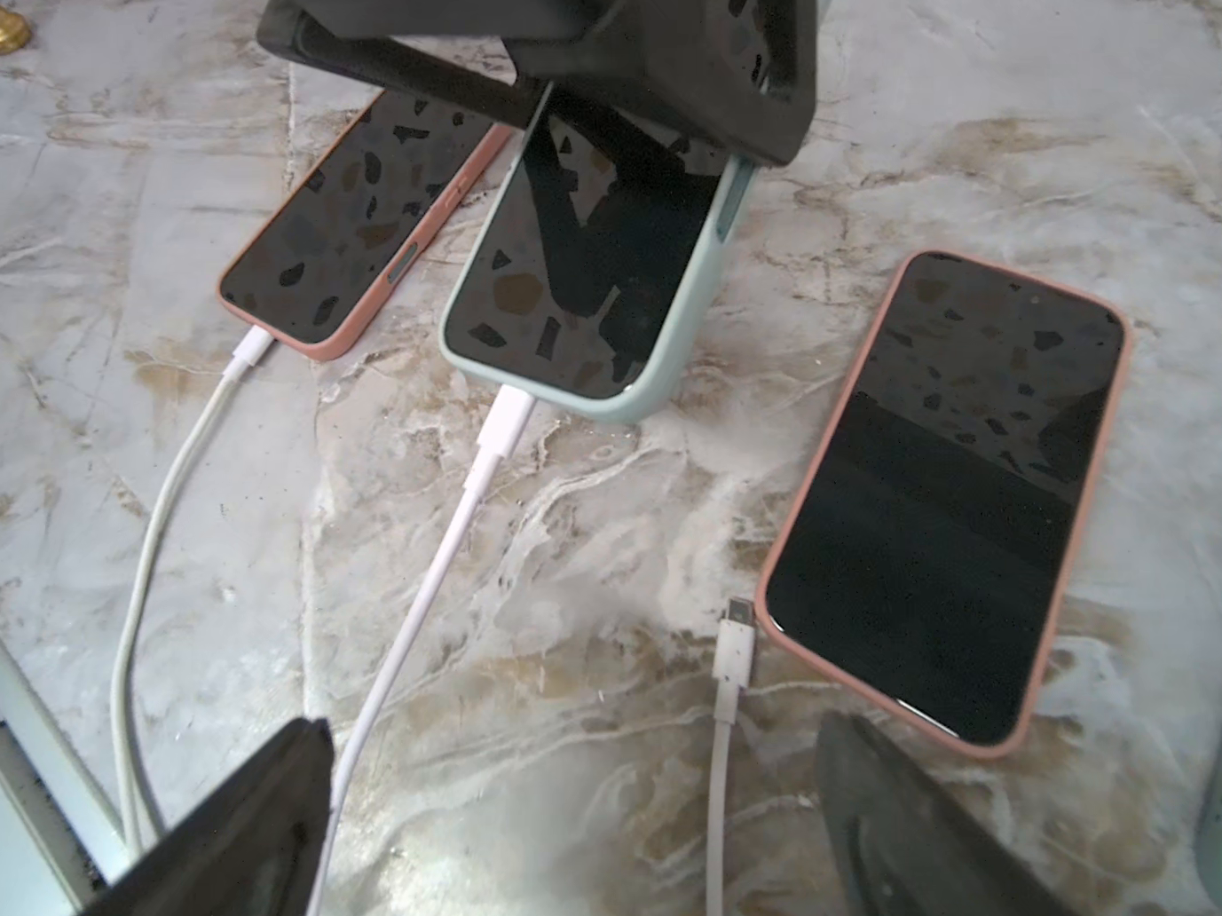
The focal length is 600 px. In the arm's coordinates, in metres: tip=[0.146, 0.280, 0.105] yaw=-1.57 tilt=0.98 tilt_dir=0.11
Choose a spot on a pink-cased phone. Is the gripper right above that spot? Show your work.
Pink-cased phone: at (832, 670)
Going straight down, the gripper lands at: (634, 753)
Offset right in the picture ≈ 0.057 m
Offset up in the picture ≈ 0.020 m
Picture right, in the arm's axes = (cos(yaw), sin(yaw)) = (cos(-1.57), sin(-1.57)) = (0.001, -1.000)
Picture up, in the arm's axes = (-sin(yaw), cos(yaw)) = (1.000, 0.001)
Move = offset right × picture right + offset up × picture up = 0.057 × (0.001, -1.000) + 0.020 × (1.000, 0.001) = (0.020, -0.057) m
New position = tip + move = (0.146, 0.280) + (0.020, -0.057) = (0.166, 0.223) m
Distance to move = √(0.020² + (-0.057)²) = 0.060 m
Lined up (within 0.02 m)? 0.060 ≥ 0.02, so no
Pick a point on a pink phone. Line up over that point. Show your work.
Pink phone: at (318, 271)
Going straight down, the gripper lands at: (634, 753)
Offset right in the picture ≈ -0.128 m
Offset up in the picture ≈ 0.169 m
Picture right, in the arm's axes = (cos(yaw), sin(yaw)) = (cos(-1.57), sin(-1.57)) = (0.001, -1.000)
Picture up, in the arm's axes = (-sin(yaw), cos(yaw)) = (1.000, 0.001)
Move = offset right × picture right + offset up × picture up = -0.128 × (0.001, -1.000) + 0.169 × (1.000, 0.001) = (0.169, 0.128) m
New position = tip + move = (0.146, 0.280) + (0.169, 0.128) = (0.315, 0.408) m
Distance to move = √(0.169² + 0.128²) = 0.212 m
Lined up before the move (within 0.02 m)? 0.212 ≥ 0.02, so no
